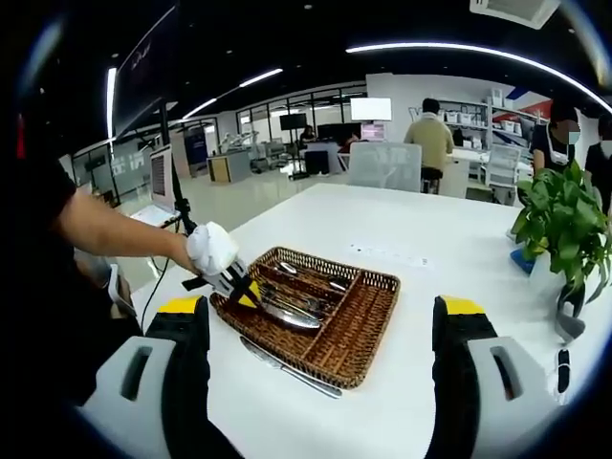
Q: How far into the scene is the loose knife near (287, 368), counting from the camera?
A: about 27.6 cm
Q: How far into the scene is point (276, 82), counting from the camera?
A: about 508.9 cm
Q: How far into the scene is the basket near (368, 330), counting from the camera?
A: about 33.3 cm
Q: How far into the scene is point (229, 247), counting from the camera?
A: about 28.3 cm
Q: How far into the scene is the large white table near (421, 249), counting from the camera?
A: about 55.4 cm
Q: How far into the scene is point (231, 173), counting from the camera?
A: about 488.1 cm
